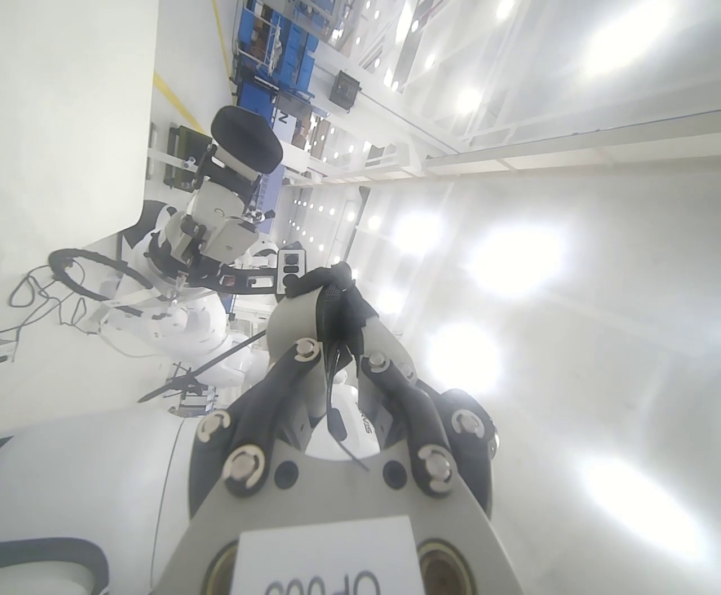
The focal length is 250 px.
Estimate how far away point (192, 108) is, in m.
2.738
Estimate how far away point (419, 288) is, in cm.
361.0
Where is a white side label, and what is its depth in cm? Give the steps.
Position in the image: (372, 556)
Endpoints: (237, 555), (416, 555)
Size in the image = 416 - 237 = 179 px
True size ~ 3.6 cm
Distance from the camera = focal length * true size / size in the image = 250 * 3.6 / 179 = 5.0 cm
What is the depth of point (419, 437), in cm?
7.1
